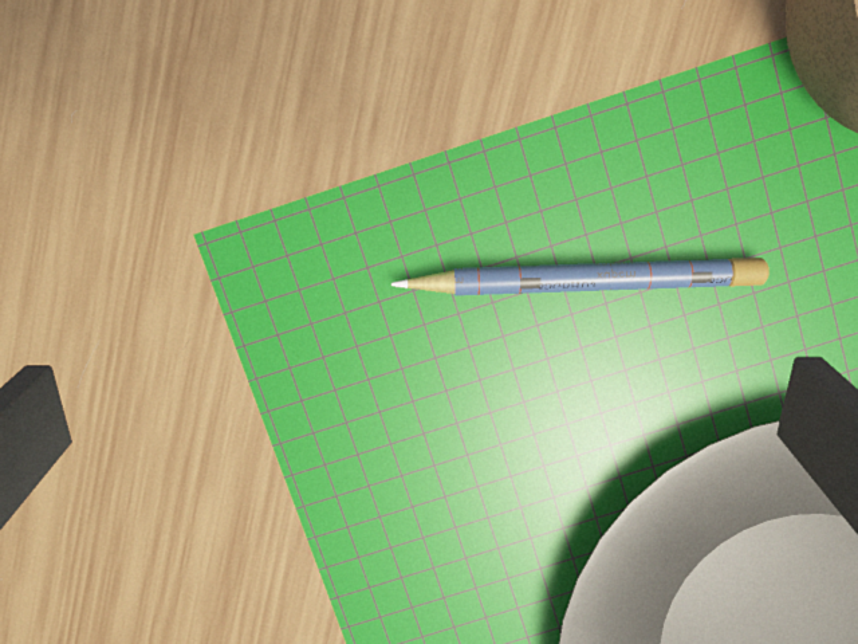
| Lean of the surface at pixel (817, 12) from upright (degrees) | 5 deg |
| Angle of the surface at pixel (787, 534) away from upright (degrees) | 90 deg |
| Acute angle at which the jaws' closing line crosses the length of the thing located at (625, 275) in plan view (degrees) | 1 deg |
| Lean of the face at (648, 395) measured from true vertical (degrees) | 90 deg |
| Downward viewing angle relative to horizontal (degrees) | 81 deg |
